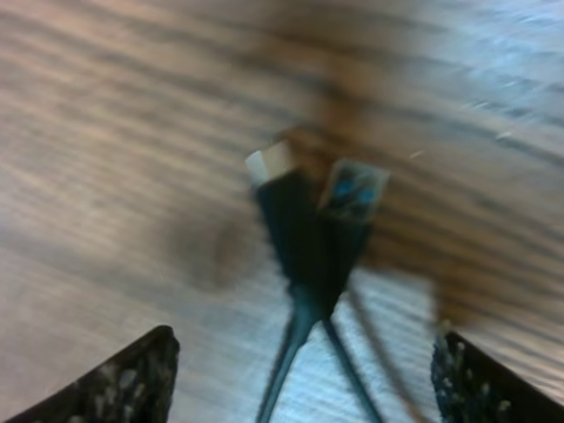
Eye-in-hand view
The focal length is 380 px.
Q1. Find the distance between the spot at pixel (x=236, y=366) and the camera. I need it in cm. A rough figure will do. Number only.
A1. 12

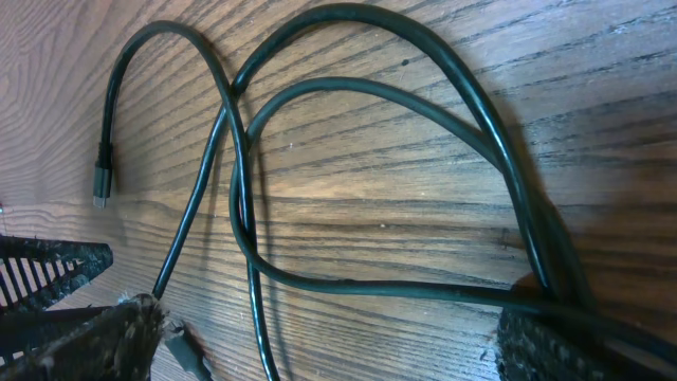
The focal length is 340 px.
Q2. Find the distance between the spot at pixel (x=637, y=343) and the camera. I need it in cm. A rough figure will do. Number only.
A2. 8

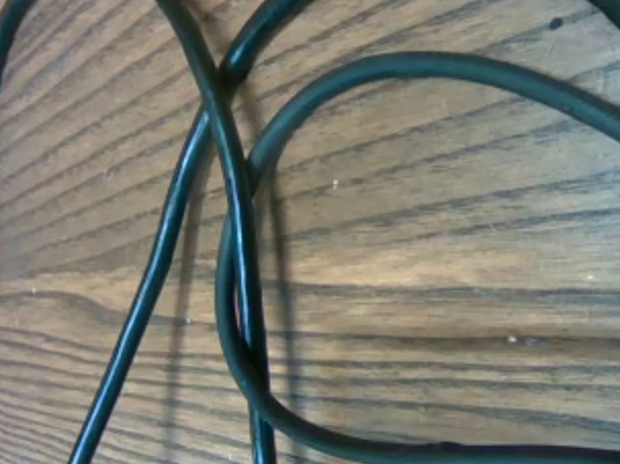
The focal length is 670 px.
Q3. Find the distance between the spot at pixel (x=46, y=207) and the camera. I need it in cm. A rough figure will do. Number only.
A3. 22

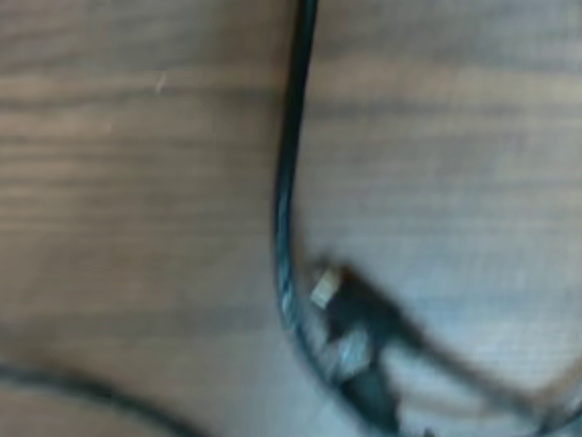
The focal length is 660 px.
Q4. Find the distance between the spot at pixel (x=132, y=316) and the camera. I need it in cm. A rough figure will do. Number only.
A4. 21

